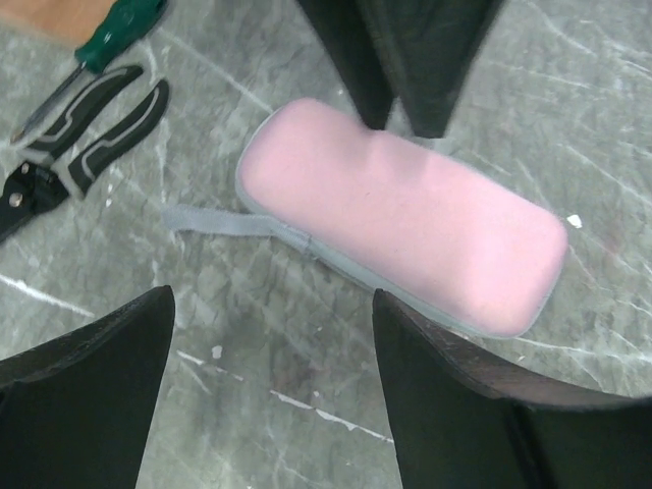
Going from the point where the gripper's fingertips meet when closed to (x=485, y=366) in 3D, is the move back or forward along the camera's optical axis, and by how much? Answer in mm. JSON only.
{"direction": "back", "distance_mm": 62}

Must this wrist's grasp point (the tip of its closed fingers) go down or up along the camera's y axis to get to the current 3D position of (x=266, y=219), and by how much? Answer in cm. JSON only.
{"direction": "up", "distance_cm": 3.2}

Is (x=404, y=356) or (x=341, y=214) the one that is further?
(x=341, y=214)

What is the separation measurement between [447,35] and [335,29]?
0.211 feet

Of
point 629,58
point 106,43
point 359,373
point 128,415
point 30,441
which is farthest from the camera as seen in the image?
point 629,58

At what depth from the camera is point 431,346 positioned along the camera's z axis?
0.314 feet

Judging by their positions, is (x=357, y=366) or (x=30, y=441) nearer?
(x=30, y=441)

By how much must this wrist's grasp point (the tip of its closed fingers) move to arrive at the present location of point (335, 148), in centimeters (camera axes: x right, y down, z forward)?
(2.3, -6.9, 8.6)

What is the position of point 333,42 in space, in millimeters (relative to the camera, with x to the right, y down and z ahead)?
(3, -92, 200)

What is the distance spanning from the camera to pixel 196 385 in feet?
0.789

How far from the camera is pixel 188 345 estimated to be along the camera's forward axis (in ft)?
0.813

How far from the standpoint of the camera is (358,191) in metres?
0.228

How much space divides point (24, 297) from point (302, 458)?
18.7cm

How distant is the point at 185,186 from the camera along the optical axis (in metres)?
0.285

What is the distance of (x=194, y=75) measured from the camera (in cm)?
31.8

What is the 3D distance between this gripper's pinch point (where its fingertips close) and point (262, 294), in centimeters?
11.7

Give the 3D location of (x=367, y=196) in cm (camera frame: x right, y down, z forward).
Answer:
(2.1, -2.5, 22.8)

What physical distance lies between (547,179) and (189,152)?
9.66 inches

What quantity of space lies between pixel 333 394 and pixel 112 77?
0.856 feet

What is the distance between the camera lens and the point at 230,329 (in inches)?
9.99

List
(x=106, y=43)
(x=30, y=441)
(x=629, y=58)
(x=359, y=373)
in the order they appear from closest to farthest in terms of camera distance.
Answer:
(x=30, y=441) < (x=359, y=373) < (x=106, y=43) < (x=629, y=58)

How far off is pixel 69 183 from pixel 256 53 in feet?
0.546

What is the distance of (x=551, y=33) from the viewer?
36.5 centimetres

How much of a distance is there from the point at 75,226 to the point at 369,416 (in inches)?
8.38

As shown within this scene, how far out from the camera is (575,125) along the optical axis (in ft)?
1.089

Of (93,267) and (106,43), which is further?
(106,43)

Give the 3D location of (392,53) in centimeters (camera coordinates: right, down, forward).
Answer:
(2.2, -6.5, 15.1)
